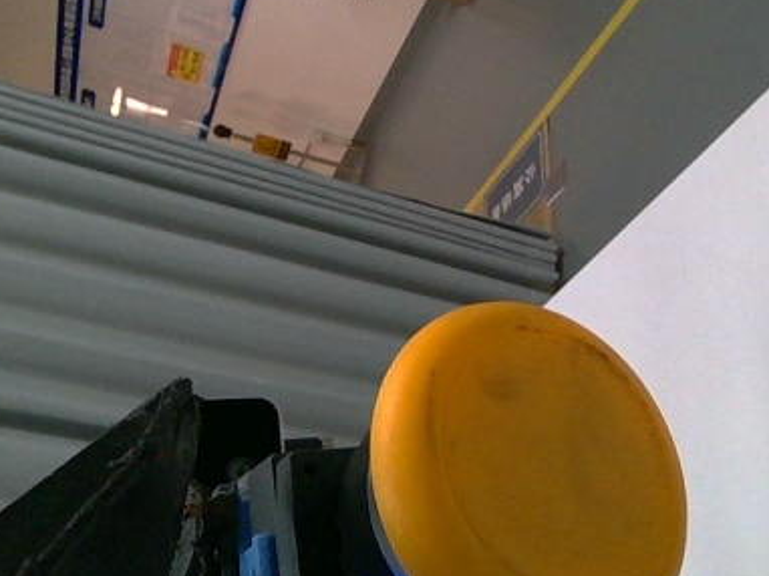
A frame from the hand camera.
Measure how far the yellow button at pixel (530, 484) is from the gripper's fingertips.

About 2.5cm.

